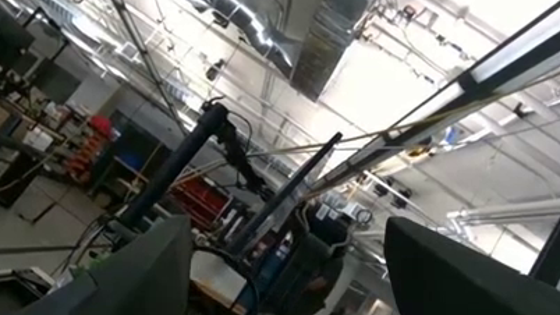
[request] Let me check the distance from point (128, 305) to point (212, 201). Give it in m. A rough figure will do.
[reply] Straight line: 3.68 meters.
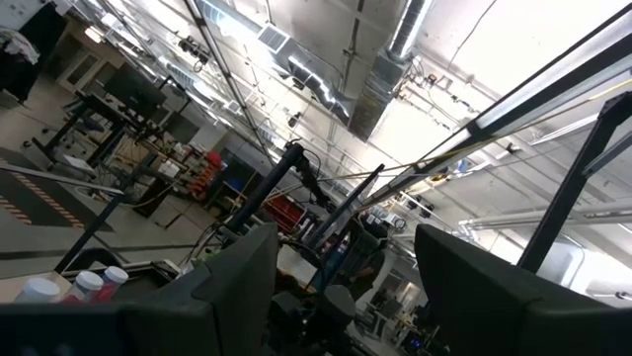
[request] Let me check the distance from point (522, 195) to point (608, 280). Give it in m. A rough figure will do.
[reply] Straight line: 1.02 meters.
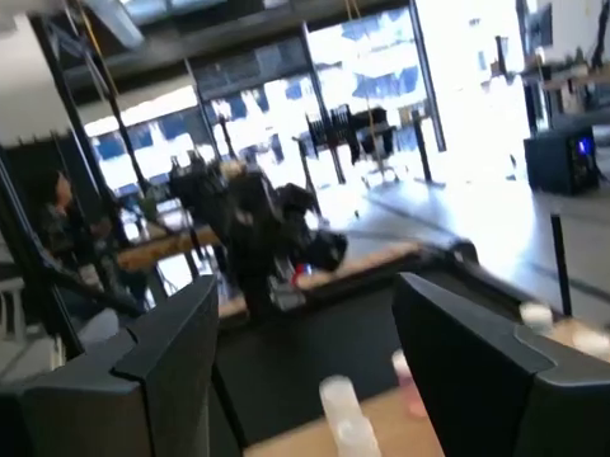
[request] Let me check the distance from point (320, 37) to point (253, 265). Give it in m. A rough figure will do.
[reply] Straight line: 3.52 meters.
